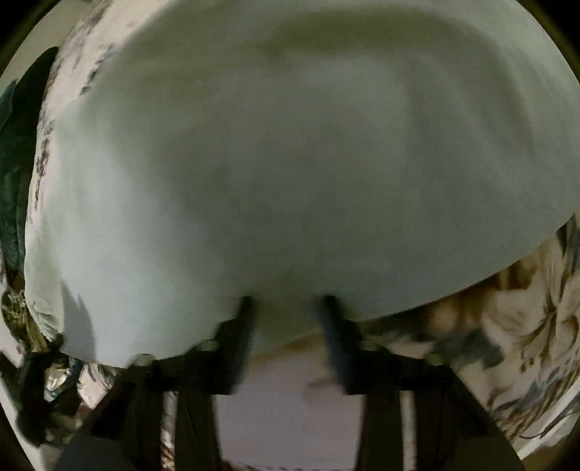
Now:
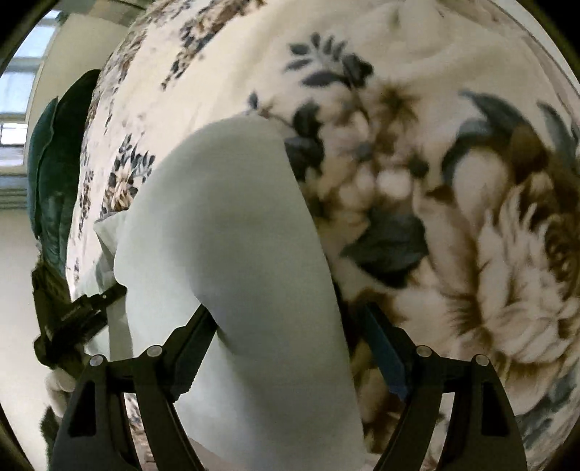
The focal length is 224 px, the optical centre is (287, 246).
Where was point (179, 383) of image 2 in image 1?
on the gripper
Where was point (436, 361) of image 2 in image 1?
on the gripper
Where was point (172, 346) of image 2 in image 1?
on the gripper
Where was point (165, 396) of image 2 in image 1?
on the gripper
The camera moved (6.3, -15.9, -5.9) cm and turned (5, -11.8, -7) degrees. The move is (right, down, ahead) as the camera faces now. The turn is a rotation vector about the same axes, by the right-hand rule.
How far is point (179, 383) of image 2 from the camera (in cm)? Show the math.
Match in image 1: it moves with the camera, so can't triangulate
Depth: about 6.2 cm
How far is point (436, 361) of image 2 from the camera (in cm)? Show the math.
Match in image 1: it moves with the camera, so can't triangulate
Depth: about 6.0 cm
